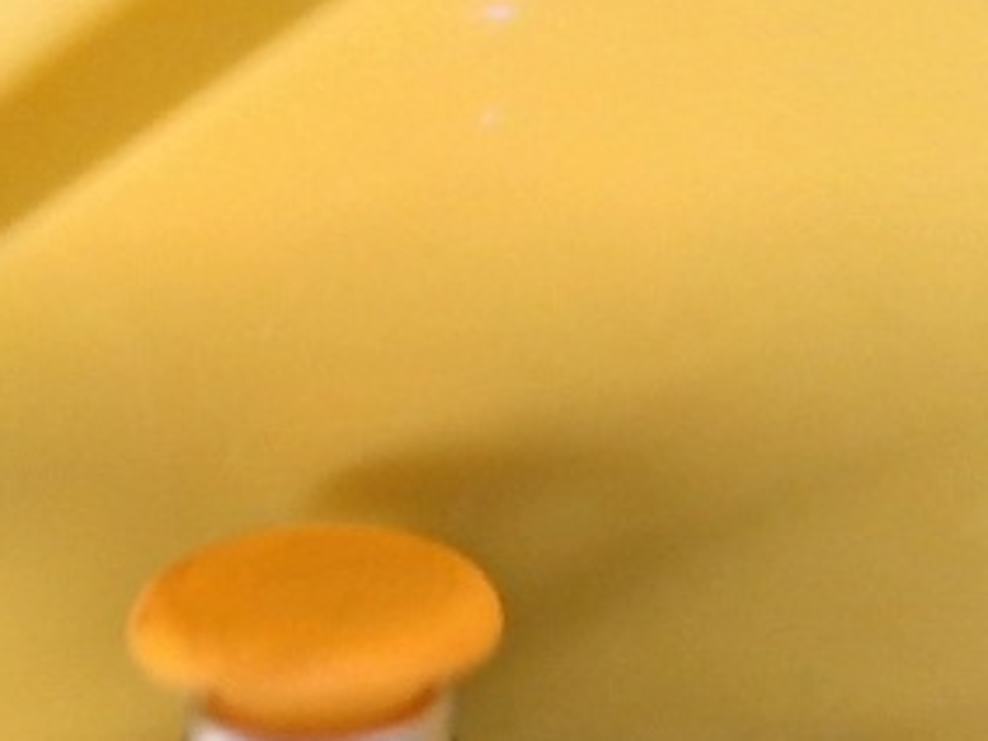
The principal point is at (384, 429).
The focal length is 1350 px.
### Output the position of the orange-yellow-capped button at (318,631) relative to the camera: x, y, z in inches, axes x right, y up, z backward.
(-0.3, -0.8, -5.3)

